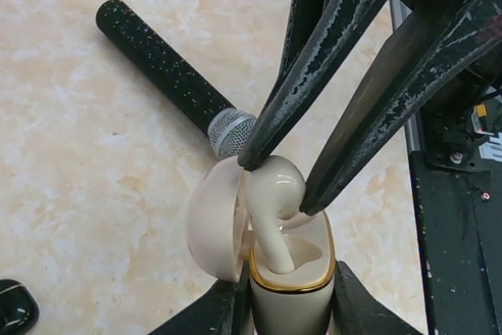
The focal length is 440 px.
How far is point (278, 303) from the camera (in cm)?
10.7
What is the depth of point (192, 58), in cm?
48.9
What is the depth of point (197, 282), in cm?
36.2
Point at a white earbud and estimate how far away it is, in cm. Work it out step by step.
Pixel: (274, 182)
Edge pixels: (270, 269), (277, 156)
Apparent size = √((277 − 270)² + (269 − 156)²) = 113 px
Physical size ≈ 2.7 cm
Depth = focal length × physical size ÷ apparent size = 440 × 2.7 ÷ 113 = 10.5 cm
